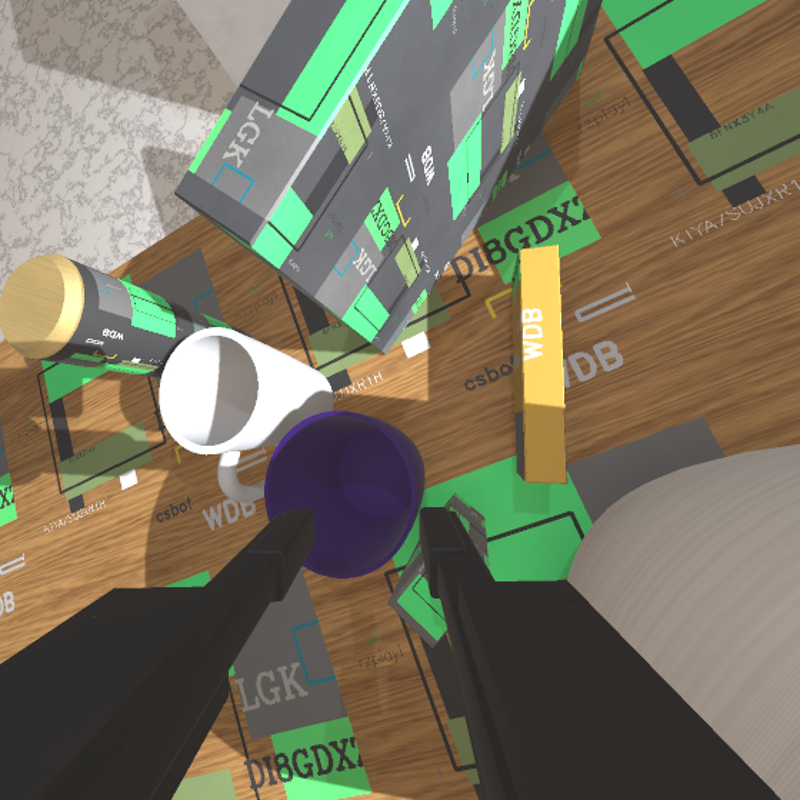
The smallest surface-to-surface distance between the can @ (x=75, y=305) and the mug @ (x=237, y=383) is 1.4cm.
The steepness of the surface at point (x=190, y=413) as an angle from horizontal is 88°.
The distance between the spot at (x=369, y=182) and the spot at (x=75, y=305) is 14.8cm.
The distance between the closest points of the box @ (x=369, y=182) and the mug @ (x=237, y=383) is 3.8cm.
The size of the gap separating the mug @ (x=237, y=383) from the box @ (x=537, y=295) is 13.6cm.
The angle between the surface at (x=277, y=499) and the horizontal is 88°.
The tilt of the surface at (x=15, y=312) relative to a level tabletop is 0°.
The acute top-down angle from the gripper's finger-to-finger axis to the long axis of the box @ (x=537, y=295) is 89°.
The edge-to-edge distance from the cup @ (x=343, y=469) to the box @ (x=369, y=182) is 4.8cm.
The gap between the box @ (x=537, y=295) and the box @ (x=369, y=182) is 4.6cm.
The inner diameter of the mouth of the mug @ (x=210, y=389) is 6.1cm.
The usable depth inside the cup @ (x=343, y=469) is 7.4cm.
